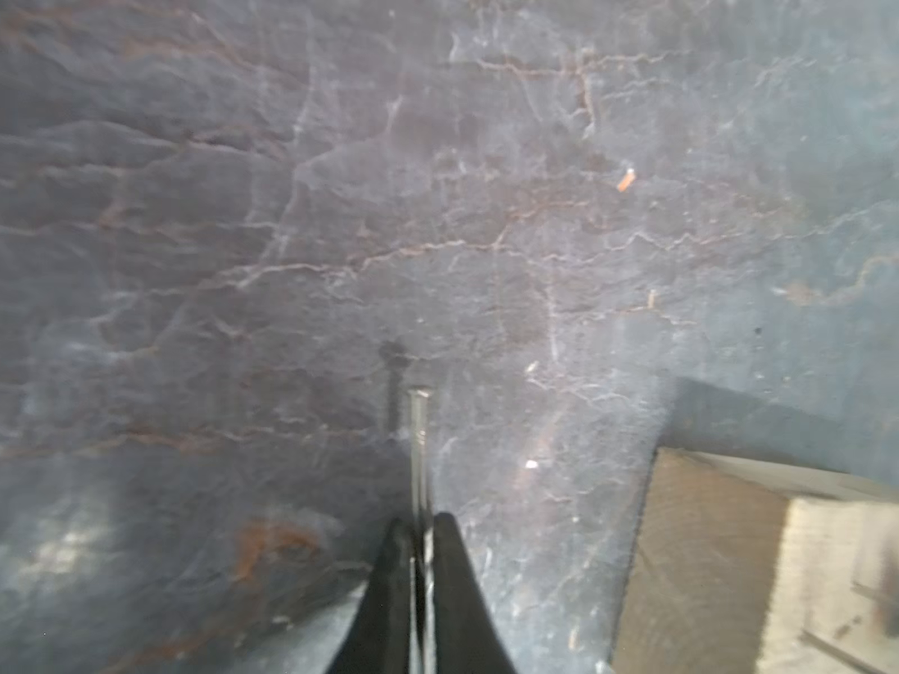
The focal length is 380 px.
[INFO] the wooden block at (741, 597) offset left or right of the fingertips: Right by 9.6 cm.
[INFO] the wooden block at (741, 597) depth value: 11.2 cm.
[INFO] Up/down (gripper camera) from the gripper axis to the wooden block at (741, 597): Down.
